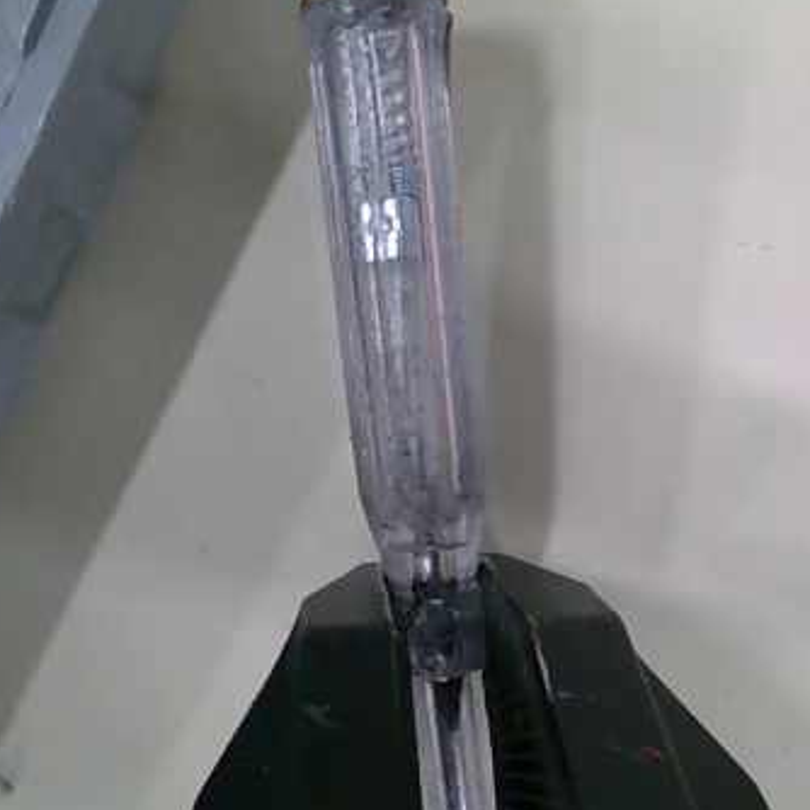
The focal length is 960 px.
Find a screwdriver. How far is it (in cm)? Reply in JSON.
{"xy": [374, 6], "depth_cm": 8.4}
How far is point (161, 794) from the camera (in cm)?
10.8
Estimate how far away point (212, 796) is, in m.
0.066
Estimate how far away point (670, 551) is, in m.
0.095
